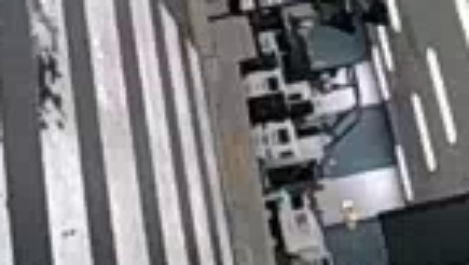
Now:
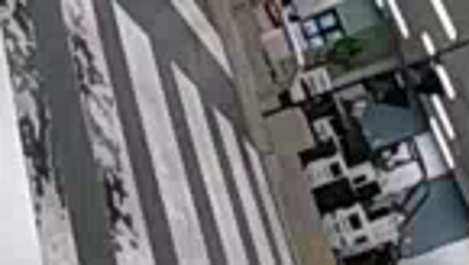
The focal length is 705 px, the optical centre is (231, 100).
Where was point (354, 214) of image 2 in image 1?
[283, 129]
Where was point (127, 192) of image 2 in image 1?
[61, 73]
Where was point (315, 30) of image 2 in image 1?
out of view
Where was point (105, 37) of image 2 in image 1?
out of view
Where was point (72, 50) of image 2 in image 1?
out of view
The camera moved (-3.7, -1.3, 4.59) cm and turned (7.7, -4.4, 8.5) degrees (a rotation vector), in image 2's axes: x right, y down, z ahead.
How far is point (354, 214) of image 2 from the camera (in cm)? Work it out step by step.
Match in image 1: (283, 129)
Lens distortion: small
Corrected for the turn = (283, 129) rotated by (-7.7, 4.4, -8.5) degrees = (350, 213)
Disparity in x = 350 - 354 = -4 px, too small to triangulate
Depth by eye ~ 965.6 cm
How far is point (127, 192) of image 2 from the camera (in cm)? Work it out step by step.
Match in image 1: (61, 73)
Lens distortion: small
Corrected for the turn = (61, 73) rotated by (-7.7, 4.4, -8.5) degrees = (121, 189)
Disparity in x = 121 - 127 = -6 px, too small to triangulate
Depth by eye ~ 310.9 cm
